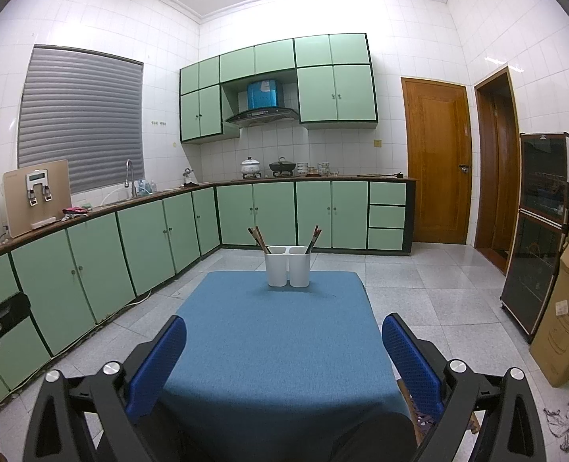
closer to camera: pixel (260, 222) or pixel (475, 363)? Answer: Pixel (475, 363)
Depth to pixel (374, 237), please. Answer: Approximately 233 cm
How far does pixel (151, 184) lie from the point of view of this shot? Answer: Approximately 232 cm
